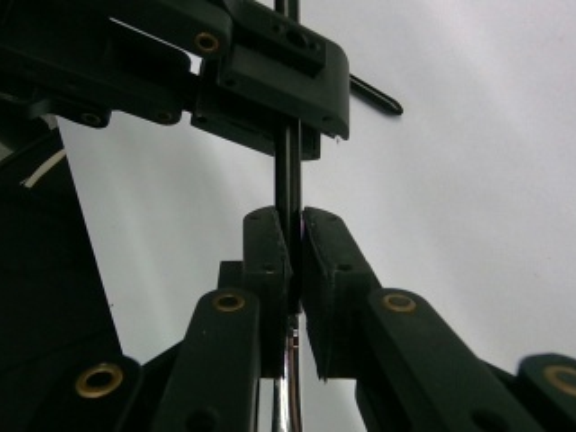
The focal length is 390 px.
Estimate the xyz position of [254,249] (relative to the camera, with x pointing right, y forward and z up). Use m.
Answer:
(-0.007, 0.081, -0.007)

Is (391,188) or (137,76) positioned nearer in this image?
(137,76)

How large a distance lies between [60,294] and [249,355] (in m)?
0.236

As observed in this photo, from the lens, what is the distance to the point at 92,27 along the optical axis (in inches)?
3.67

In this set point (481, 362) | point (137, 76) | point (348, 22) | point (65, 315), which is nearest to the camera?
point (481, 362)

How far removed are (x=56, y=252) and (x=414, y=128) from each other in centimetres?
24.1

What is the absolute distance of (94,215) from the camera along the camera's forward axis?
21.3 cm

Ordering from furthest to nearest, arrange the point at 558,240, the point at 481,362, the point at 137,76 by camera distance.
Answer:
the point at 558,240
the point at 137,76
the point at 481,362

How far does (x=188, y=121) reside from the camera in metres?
0.218

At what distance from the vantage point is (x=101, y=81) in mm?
92

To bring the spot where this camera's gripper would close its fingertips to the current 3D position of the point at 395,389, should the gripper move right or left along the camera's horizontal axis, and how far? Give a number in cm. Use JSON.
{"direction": "right", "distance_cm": 1.6}

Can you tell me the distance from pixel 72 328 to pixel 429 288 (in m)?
0.211

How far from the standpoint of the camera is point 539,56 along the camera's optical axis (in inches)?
7.94

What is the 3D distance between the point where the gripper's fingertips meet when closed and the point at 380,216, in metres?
0.094

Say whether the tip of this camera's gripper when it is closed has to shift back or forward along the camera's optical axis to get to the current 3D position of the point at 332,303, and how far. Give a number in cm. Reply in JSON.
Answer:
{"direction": "back", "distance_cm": 3.7}

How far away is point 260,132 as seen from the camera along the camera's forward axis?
10.1 centimetres

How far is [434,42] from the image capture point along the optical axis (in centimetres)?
21.0

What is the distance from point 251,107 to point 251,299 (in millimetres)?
56

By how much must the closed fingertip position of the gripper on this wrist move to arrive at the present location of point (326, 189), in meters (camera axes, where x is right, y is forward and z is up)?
(0.020, 0.088, 0.020)

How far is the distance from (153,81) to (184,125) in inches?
4.86

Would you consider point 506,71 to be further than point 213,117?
Yes

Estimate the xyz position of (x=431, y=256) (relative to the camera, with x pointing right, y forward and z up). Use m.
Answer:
(0.066, 0.189, -0.019)

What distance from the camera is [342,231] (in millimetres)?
89

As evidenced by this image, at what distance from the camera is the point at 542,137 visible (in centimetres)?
19.4

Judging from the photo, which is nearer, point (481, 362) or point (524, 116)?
point (481, 362)

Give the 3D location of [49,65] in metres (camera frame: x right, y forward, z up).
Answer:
(-0.056, 0.087, 0.036)

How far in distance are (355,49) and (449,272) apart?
0.410ft
